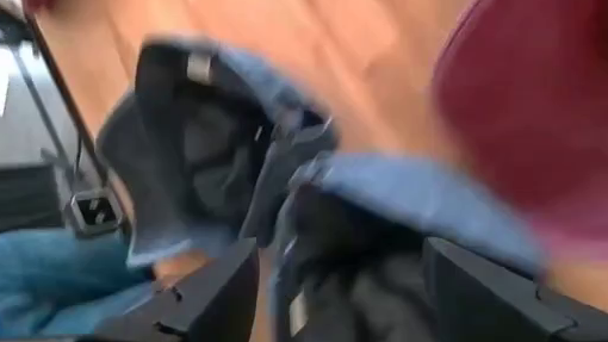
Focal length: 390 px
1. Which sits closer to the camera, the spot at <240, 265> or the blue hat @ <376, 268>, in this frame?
The spot at <240, 265>
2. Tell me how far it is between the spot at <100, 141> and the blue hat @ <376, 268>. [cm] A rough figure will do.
29cm
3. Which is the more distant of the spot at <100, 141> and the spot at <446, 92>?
The spot at <100, 141>
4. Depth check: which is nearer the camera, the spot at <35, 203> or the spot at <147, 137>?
The spot at <147, 137>
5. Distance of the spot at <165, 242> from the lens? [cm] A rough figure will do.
34cm
